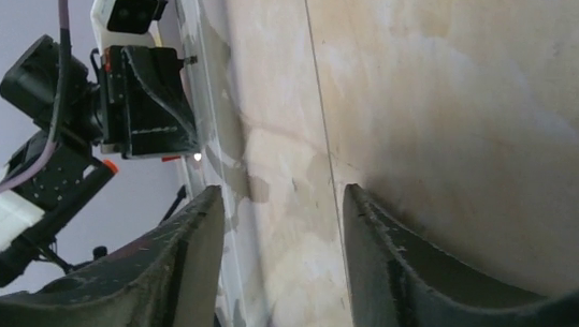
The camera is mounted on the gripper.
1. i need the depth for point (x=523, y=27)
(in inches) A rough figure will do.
3 in
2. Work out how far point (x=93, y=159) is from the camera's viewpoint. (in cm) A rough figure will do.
48 cm
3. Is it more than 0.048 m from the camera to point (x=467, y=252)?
Yes
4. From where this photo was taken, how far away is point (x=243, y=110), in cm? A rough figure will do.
28 cm
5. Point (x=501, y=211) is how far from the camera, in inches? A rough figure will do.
4 in
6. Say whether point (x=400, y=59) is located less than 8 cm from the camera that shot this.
No
